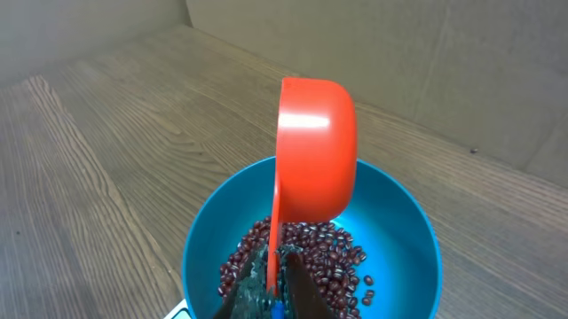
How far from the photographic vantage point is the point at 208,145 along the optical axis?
1.430ft

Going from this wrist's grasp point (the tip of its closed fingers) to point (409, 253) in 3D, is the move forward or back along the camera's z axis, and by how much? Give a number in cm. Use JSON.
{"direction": "forward", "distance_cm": 11.4}

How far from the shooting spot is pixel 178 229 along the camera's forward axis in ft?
1.09

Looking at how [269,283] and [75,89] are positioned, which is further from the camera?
[75,89]

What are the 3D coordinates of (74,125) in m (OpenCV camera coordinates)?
(-0.371, -0.059, 0.510)

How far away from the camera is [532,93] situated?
30.0 cm

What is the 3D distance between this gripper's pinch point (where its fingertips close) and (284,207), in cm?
1.9

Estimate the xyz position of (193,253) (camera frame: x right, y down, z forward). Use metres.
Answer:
(-0.062, 0.067, 0.202)

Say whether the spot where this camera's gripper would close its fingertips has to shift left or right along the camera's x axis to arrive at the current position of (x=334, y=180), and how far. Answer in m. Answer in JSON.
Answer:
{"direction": "right", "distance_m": 0.018}

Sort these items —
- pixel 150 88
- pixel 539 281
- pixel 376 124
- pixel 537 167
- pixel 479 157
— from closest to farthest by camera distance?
pixel 539 281 < pixel 537 167 < pixel 479 157 < pixel 376 124 < pixel 150 88

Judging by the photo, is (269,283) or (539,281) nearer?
(269,283)

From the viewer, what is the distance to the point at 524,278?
26.0 cm

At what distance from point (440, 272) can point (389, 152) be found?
0.24 metres

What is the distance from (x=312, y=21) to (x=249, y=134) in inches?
8.44

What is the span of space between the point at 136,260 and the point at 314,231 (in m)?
0.20

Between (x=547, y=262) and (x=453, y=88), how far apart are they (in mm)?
209

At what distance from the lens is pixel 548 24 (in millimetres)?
265

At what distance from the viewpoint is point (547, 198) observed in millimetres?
317

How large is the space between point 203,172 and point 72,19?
0.60 meters

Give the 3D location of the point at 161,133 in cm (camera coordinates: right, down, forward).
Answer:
(-19.5, -4.0, 46.9)

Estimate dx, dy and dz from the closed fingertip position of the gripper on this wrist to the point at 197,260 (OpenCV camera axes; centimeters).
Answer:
(-6.0, 3.8, 11.0)

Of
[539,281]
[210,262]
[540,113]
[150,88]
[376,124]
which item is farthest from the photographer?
[150,88]

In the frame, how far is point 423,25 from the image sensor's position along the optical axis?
34.5cm

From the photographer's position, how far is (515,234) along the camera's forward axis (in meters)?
0.29

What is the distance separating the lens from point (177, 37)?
0.77 m

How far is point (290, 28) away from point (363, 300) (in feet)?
1.51

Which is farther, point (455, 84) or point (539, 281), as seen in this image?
point (455, 84)
